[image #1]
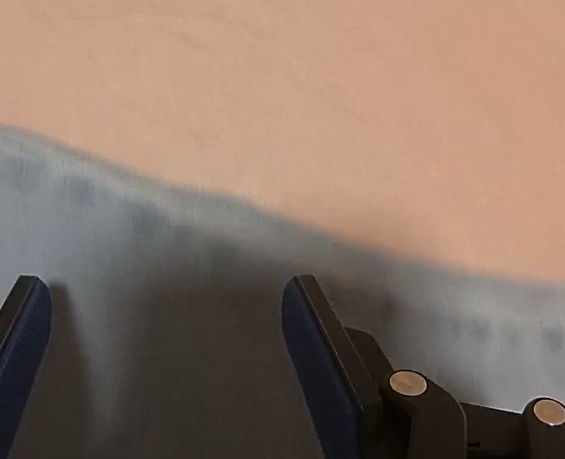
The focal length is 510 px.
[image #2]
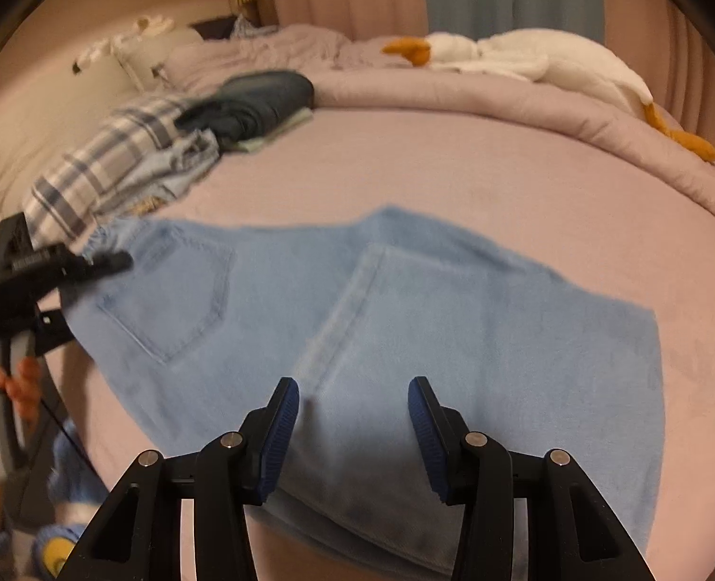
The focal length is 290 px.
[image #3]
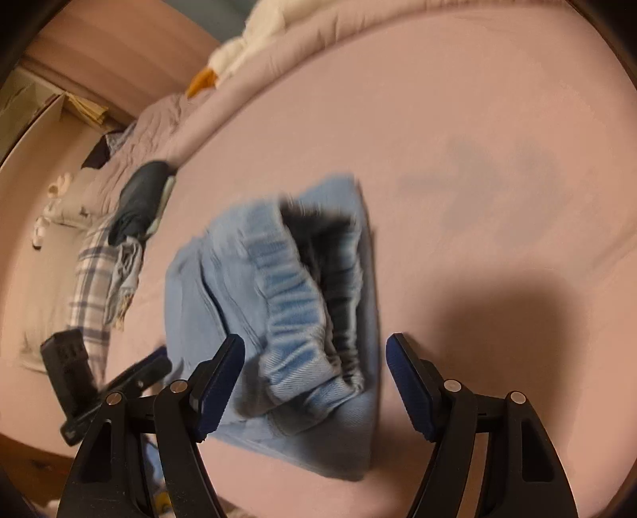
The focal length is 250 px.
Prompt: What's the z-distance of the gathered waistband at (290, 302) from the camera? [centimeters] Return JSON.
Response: {"answer_cm": 11}

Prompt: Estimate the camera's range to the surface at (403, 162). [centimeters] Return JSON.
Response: {"answer_cm": 15}

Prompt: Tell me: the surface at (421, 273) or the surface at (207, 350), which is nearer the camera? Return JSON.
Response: {"answer": "surface at (421, 273)"}

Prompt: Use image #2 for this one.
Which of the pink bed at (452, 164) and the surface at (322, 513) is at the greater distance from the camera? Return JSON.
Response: {"answer": "pink bed at (452, 164)"}

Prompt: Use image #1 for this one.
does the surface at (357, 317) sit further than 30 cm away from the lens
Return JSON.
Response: {"answer": false}

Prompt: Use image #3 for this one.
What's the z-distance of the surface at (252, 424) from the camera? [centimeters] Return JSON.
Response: {"answer_cm": 13}

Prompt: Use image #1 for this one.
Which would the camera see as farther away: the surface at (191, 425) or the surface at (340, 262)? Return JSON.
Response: {"answer": "surface at (340, 262)"}

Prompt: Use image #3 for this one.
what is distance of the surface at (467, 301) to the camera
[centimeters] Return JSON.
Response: {"answer_cm": 10}

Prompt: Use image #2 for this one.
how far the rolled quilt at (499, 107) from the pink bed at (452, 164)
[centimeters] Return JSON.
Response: {"answer_cm": 23}

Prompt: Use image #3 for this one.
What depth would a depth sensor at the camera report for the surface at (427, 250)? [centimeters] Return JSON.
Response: {"answer_cm": 12}

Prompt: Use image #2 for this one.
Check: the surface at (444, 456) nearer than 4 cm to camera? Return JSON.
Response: {"answer": false}

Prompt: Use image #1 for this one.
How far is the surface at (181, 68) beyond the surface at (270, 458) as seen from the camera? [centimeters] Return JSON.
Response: {"answer_cm": 3}

